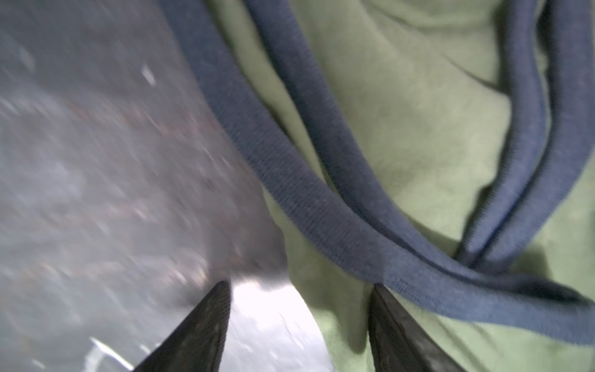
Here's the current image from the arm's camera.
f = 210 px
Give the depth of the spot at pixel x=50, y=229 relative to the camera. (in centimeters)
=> ~8.4 centimeters
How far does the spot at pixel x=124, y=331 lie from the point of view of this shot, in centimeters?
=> ~9.4 centimeters
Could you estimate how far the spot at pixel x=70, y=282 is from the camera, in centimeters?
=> ~8.8 centimeters
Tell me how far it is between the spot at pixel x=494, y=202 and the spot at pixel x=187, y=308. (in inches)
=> ~5.8 inches
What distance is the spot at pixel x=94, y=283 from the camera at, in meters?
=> ~0.090 meters
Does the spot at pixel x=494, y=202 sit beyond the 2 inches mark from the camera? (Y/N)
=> Y
